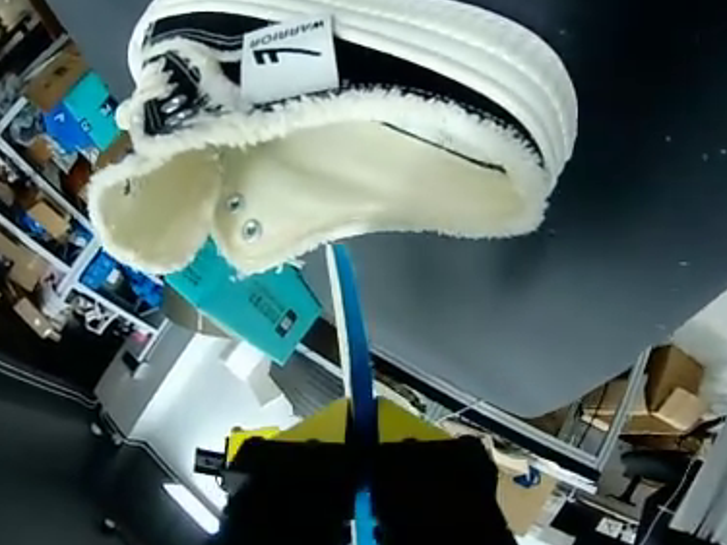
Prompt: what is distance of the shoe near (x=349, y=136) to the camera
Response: Estimated at 0.185 metres.

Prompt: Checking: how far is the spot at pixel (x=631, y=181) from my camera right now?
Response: The spot at pixel (x=631, y=181) sits about 0.139 metres away.

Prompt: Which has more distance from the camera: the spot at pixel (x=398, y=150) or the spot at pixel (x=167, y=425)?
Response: The spot at pixel (x=167, y=425), I'd say.

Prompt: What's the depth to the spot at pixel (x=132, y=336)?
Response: Depth: 3.642 metres.

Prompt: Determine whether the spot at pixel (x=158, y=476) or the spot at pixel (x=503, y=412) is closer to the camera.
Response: The spot at pixel (x=503, y=412) is the nearer one.

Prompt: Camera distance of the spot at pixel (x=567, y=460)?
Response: That's 1.112 metres.

